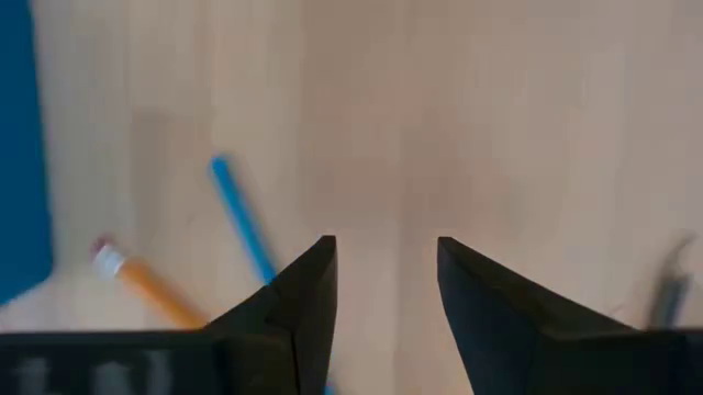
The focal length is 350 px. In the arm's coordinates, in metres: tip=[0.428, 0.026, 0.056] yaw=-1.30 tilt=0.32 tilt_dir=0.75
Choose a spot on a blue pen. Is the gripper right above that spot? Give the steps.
Blue pen: at (243, 219)
Spot straight below the gripper: (392, 220)
Offset right in the image: about -0.078 m
Offset up in the image: about -0.002 m
Image right, in the arm's axes = (cos(yaw), sin(yaw)) = (cos(-1.30), sin(-1.30)) = (0.267, -0.964)
Image up, in the arm's axes = (-sin(yaw), cos(yaw)) = (0.964, 0.267)
Move = offset right * image right + offset up * image up = -0.078 * (0.267, -0.964) + (-0.002) * (0.964, 0.267) = (-0.023, 0.075) m
Target = tip + move = (0.428, 0.026) + (-0.023, 0.075) = (0.405, 0.101) m
Length of the move = sqrt((-0.023)^2 + 0.075^2) = 0.078 m
Lined up (within 0.02 m)? 0.078 >= 0.02, so no
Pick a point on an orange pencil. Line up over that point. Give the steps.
Orange pencil: at (144, 279)
Spot straight below the gripper: (392, 220)
Offset right in the image: about -0.140 m
Offset up in the image: about -0.038 m
Image right, in the arm's axes = (cos(yaw), sin(yaw)) = (cos(-1.30), sin(-1.30)) = (0.267, -0.964)
Image up, in the arm's axes = (-sin(yaw), cos(yaw)) = (0.964, 0.267)
Move = offset right * image right + offset up * image up = -0.140 * (0.267, -0.964) + (-0.038) * (0.964, 0.267) = (-0.074, 0.125) m
Target = tip + move = (0.428, 0.026) + (-0.074, 0.125) = (0.354, 0.151) m
Length of the move = sqrt((-0.074)^2 + 0.125^2) = 0.145 m
Already lined up (within 0.02 m)? 0.145 >= 0.02, so no
